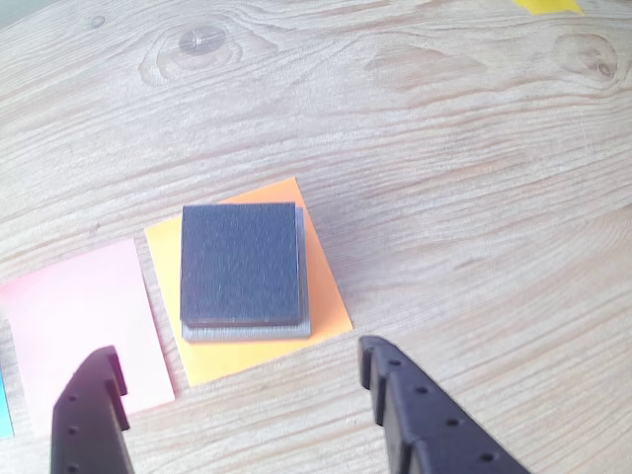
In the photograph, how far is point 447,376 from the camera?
0.994ft

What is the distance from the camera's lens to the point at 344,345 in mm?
312

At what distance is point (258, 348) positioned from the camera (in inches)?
12.22

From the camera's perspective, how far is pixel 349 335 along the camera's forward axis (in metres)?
0.32

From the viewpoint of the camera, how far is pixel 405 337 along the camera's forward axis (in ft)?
1.03

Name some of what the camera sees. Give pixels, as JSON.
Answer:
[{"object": "orange paper", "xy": [326, 301]}]
